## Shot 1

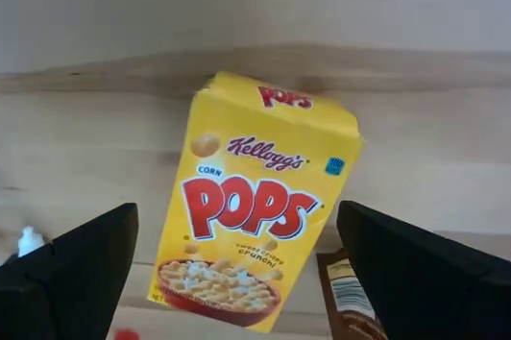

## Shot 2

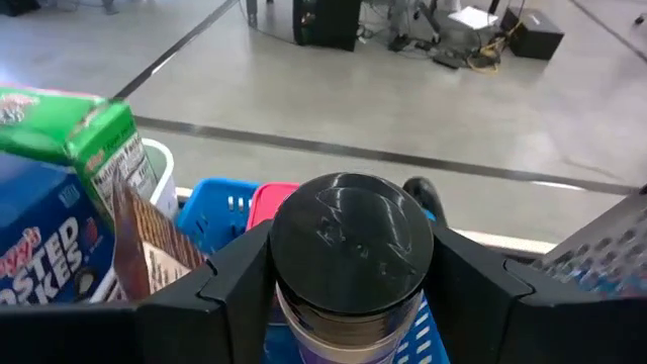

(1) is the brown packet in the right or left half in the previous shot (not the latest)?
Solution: Right.
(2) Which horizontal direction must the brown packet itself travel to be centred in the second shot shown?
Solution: Right.
